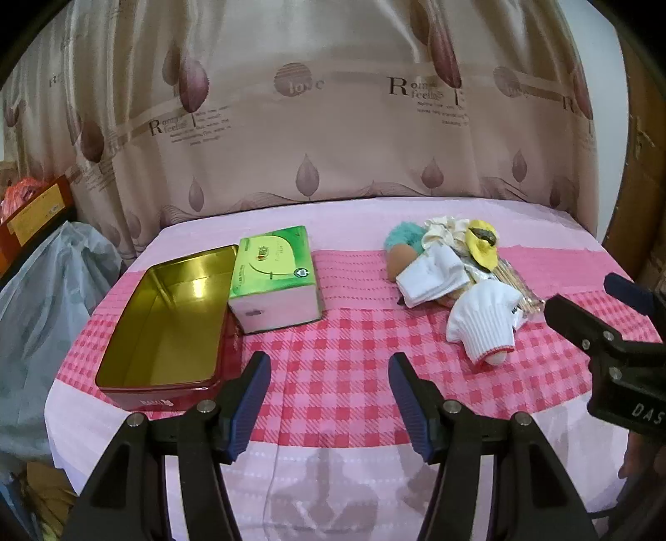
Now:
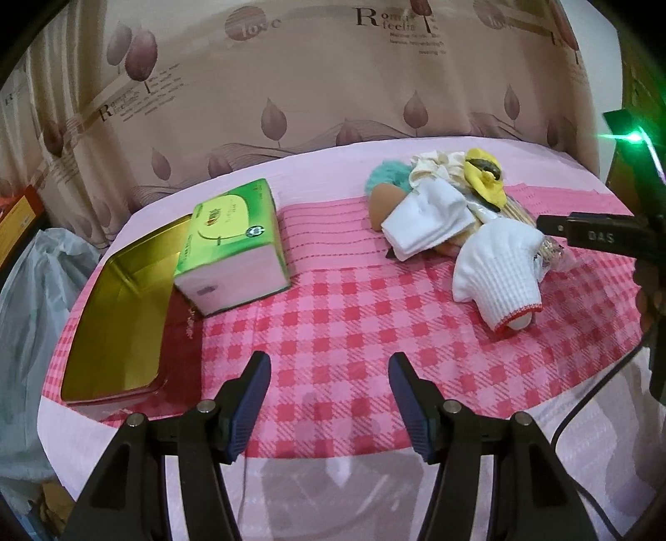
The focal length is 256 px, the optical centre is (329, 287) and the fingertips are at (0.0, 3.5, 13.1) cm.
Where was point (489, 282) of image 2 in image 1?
[473, 328]
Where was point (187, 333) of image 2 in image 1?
[233, 345]
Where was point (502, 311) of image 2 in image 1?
[481, 349]
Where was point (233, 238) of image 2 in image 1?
[283, 275]
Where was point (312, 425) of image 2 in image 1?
[334, 423]
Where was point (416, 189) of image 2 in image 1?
[427, 252]
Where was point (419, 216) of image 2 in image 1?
[426, 274]
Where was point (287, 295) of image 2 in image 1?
[318, 325]
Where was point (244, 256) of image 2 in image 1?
[291, 291]
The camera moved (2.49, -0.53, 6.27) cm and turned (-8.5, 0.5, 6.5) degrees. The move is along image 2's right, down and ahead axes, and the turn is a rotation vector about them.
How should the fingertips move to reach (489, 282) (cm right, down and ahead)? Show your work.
Match in image 1: (473, 328)
Lens distortion: too large to triangulate
Depth by eye ≈ 15.9 cm
Right of the camera ≈ 11.6 cm
Down from the camera ≈ -0.3 cm
Offset = (right, down, depth) - fingertips = (11.6, -0.3, 15.9) - (0.0, 3.5, 13.1) = (11.6, -3.8, 2.8) cm
If I closed now, would that point be between the fingertips? no
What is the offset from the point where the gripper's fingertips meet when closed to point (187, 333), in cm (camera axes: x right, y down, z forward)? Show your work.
Match in image 1: (233, 345)
Lens distortion: too large to triangulate
Depth by eye ≈ 18.9 cm
Right of the camera ≈ -11.9 cm
Down from the camera ≈ 3.9 cm
Offset = (right, down, depth) - fingertips = (-11.9, 3.9, 18.9) - (0.0, 3.5, 13.1) = (-11.9, 0.4, 5.8) cm
If I closed now, would that point be between the fingertips? no
